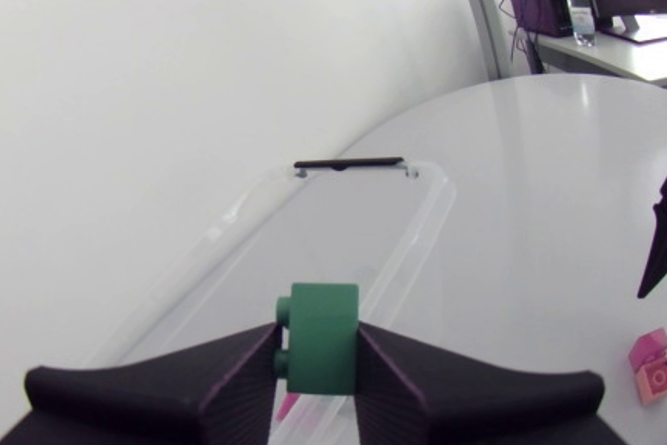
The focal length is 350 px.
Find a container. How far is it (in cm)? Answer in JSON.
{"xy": [367, 217], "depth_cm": 51.9}
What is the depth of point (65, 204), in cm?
40.5
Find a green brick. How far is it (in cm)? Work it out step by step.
Position in the image: (324, 339)
Endpoints: (313, 395), (319, 284)
Apparent size = sqrt((319 - 313)^2 + (395 - 284)^2) = 111 px
Physical size ≈ 3.4 cm
Distance = focal length * physical size / apparent size = 350 * 3.4 / 111 = 10.7 cm
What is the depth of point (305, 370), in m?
0.097
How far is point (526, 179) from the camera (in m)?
0.434
